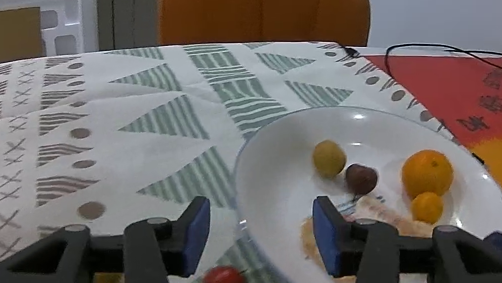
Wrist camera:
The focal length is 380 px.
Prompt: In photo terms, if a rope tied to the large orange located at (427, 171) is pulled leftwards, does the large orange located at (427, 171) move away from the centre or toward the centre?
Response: Toward the centre

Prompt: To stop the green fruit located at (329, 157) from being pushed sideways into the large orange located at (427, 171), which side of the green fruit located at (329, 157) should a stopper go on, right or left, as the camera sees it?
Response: Right

